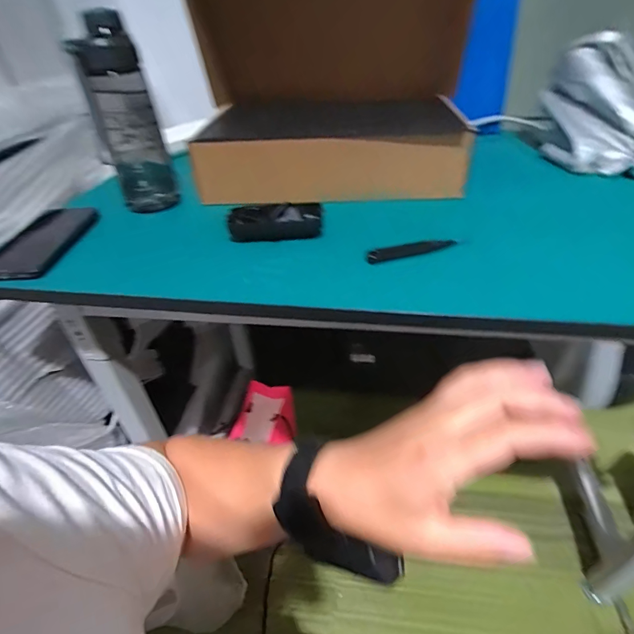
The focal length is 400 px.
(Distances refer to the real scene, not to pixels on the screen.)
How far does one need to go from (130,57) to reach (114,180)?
0.248 m

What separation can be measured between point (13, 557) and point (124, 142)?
59.7 cm

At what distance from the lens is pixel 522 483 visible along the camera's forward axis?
0.986 m

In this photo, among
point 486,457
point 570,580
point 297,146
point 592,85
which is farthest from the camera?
point 570,580

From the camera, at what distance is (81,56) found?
1.640 feet

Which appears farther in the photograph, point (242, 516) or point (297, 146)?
point (297, 146)

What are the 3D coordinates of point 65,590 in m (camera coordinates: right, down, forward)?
(-0.101, 0.110, 0.161)

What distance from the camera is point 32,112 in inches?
26.49

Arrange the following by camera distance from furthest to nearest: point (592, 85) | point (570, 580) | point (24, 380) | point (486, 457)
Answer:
point (570, 580) → point (24, 380) → point (592, 85) → point (486, 457)

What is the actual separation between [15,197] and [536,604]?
50.72 inches

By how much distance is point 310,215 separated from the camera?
0.481 m

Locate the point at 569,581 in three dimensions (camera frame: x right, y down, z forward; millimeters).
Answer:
(523, 549, 827)

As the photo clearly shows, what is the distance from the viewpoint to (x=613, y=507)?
94.1 cm

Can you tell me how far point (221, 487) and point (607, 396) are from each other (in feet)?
3.969

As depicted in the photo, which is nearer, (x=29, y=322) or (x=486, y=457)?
(x=486, y=457)

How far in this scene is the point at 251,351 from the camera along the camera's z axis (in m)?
1.181

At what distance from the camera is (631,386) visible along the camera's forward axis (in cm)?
116.0

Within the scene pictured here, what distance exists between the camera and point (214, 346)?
1.152m

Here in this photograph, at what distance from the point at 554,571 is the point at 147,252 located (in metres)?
1.024

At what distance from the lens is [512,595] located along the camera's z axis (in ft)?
2.686

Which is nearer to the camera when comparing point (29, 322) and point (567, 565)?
point (29, 322)

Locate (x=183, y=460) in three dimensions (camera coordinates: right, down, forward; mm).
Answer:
(-101, 108, 303)

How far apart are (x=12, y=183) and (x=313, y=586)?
986mm
